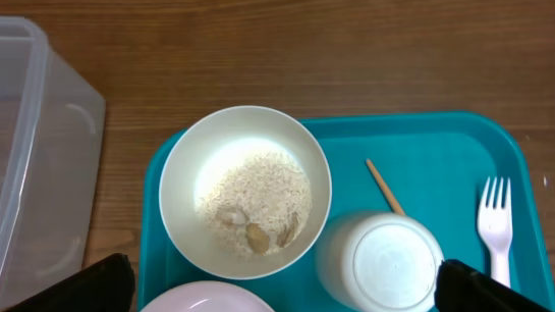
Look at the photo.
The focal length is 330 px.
1. For alignment with the small white bowl near <379, 251>, is a left correction of the hand required?
No.
2. how much further forward from the gripper tips to the small white bowl near <379, 251>
Answer in a sentence.
The fingertips would draw even with the small white bowl near <379, 251> after a forward move of 67mm.
3. How much do the fingers need to go left or right to get in line with the teal tray near <435, 152>? Answer in a sentence.
The left/right displacement of the teal tray near <435, 152> relative to the tool tip is 125mm right.
4. Robot, how far forward along the gripper's axis is the teal tray near <435, 152> from your fingertips? Answer in a sentence.
To be level with the teal tray near <435, 152>, the gripper must still advance 178mm.
